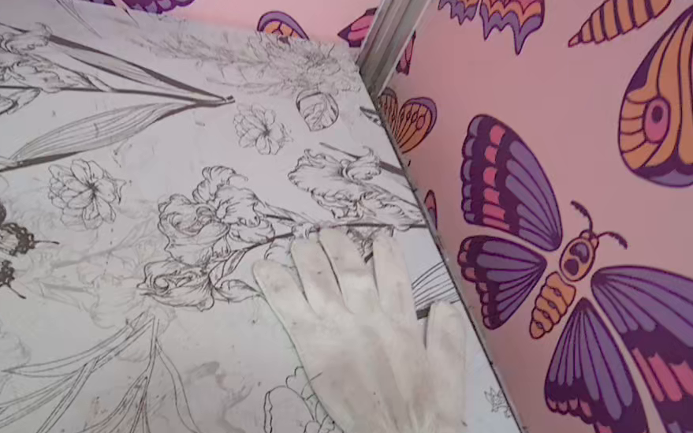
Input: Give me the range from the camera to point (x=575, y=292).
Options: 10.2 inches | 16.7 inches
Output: 16.7 inches
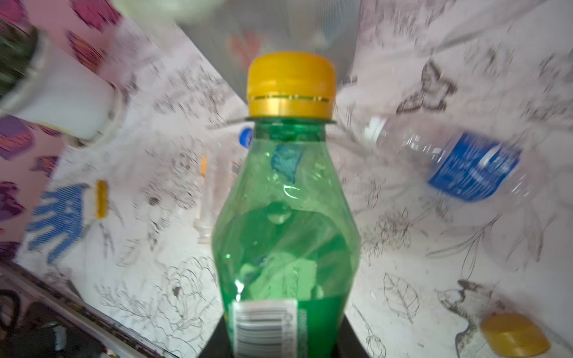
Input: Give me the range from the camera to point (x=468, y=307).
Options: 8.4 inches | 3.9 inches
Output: 8.4 inches
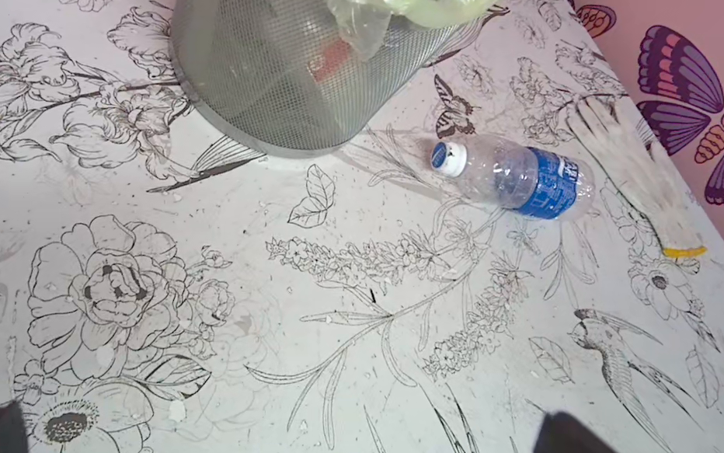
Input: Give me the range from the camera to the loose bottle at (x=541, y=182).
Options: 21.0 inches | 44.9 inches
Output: 21.0 inches
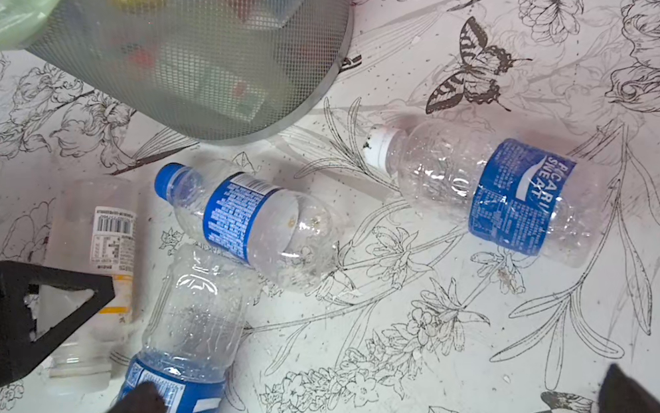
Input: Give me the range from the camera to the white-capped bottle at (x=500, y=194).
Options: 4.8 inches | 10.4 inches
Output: 10.4 inches
